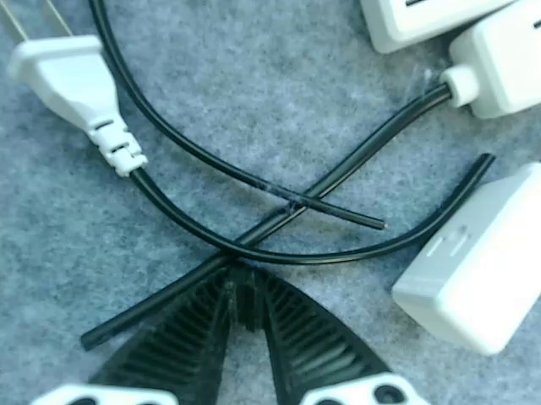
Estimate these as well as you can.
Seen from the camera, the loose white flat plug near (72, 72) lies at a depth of 9.9 cm.
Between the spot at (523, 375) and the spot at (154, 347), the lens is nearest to the spot at (154, 347).
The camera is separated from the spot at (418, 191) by 12.0 cm.
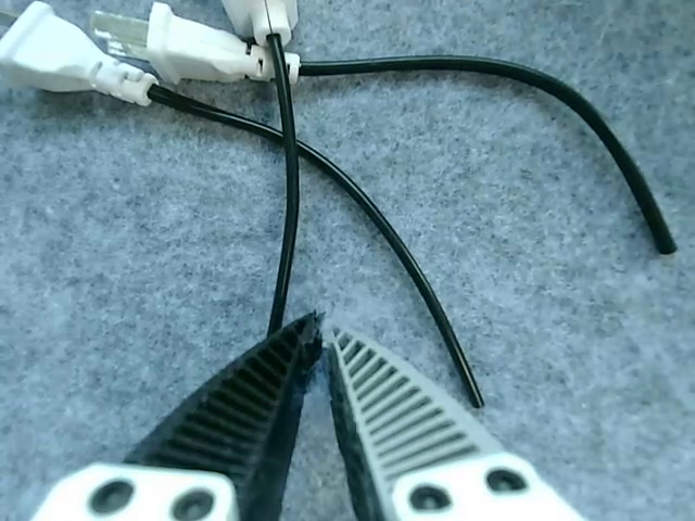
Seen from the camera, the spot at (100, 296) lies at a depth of 13.3 cm.
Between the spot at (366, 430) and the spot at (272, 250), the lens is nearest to the spot at (366, 430).
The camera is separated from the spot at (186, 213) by 13.4 cm.
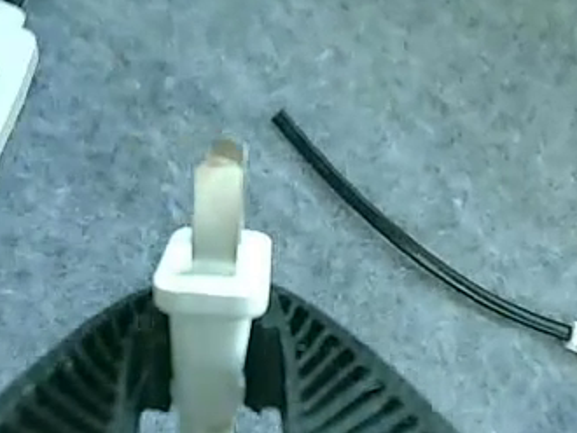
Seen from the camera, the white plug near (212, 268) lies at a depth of 11.3 cm.
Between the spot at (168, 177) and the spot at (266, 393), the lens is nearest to the spot at (266, 393).
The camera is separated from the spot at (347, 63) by 28.7 cm.
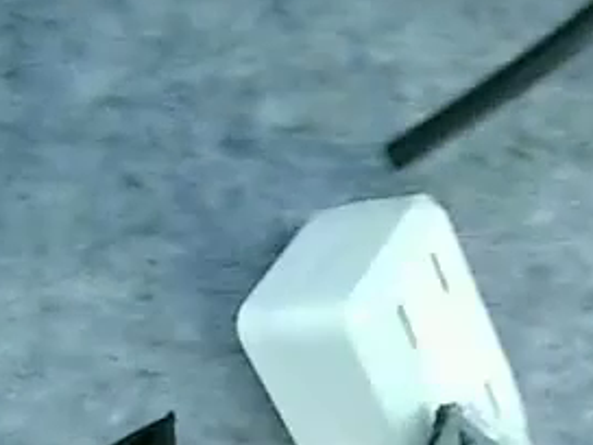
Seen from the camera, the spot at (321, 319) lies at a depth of 11.9 cm.
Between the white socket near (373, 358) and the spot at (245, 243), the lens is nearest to the white socket near (373, 358).
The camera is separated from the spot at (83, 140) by 13.6 cm.
